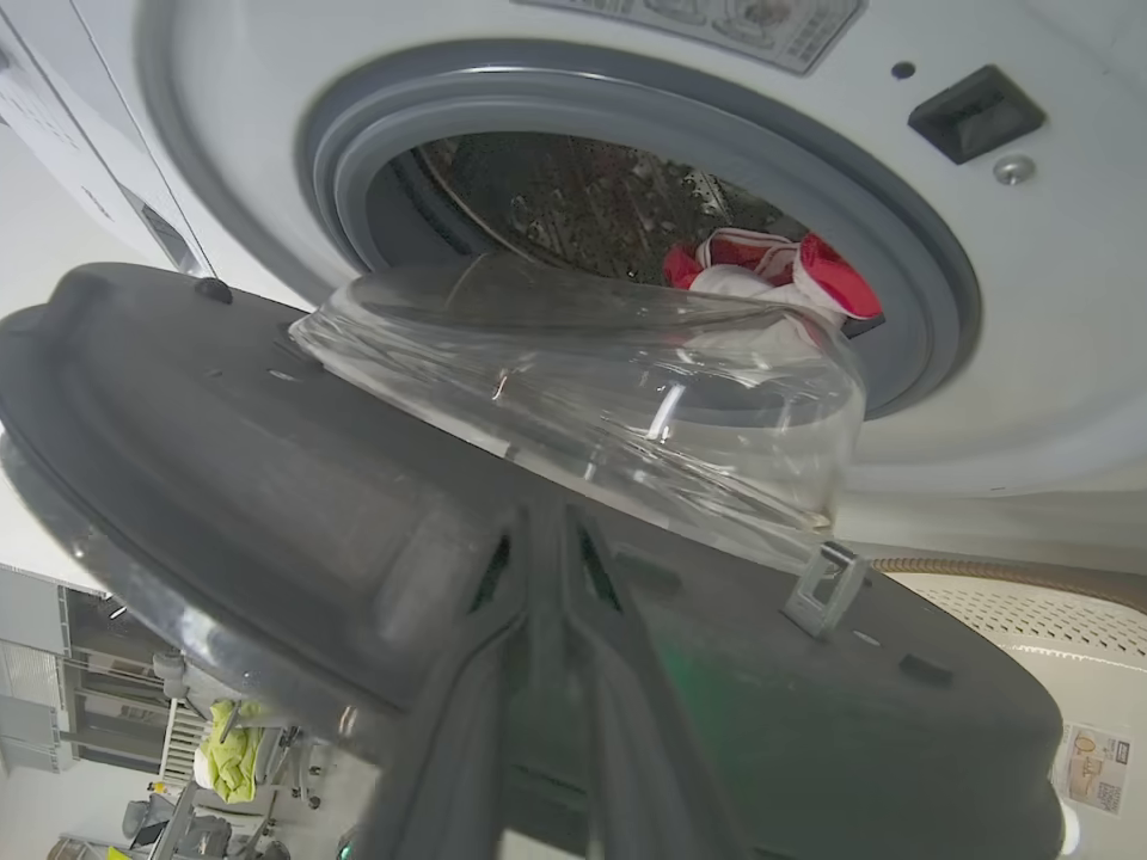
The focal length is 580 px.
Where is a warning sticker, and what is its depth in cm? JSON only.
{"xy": [1093, 754], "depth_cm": 38.2}
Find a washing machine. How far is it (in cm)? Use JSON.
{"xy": [1024, 147], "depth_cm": 13.2}
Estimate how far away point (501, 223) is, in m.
0.423
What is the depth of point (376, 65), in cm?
18.4
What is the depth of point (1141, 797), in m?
0.349
